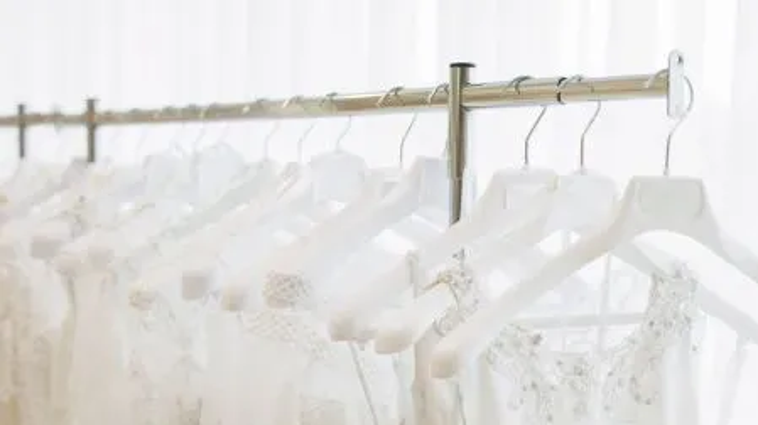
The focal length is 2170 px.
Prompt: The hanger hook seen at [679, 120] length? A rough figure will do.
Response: 0.1 meters

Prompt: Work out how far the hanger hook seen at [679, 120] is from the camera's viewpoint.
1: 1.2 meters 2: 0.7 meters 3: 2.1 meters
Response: 3: 2.1 meters

